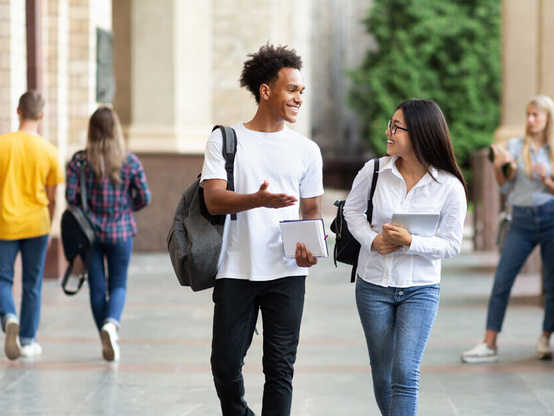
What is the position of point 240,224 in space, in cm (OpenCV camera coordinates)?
(-16, 7, 808)

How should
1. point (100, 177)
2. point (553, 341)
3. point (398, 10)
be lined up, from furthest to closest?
point (398, 10)
point (553, 341)
point (100, 177)

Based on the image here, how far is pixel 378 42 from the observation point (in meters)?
70.4

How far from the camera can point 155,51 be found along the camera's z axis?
3107 centimetres

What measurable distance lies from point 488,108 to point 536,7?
4087 centimetres

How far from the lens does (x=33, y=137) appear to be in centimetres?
1386

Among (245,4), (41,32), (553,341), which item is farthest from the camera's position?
(245,4)

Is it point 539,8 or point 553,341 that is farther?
point 539,8

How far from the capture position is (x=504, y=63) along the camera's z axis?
3019cm

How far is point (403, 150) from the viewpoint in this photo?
805cm

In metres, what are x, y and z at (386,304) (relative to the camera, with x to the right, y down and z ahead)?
(0.48, 0.42, 8.03)

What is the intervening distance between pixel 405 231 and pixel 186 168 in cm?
2216

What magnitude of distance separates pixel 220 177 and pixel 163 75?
2327cm

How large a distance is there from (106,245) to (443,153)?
5.57 m

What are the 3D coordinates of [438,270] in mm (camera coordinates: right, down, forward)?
(718, 276, 8198)

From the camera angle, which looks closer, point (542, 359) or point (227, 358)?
point (227, 358)

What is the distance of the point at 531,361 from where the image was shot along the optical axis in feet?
45.4

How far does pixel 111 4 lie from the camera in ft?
106

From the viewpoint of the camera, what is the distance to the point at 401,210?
8.03 meters

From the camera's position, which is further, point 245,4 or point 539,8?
point 245,4

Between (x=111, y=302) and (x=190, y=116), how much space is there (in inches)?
717

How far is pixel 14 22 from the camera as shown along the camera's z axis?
782 inches

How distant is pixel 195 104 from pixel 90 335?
53.1 feet
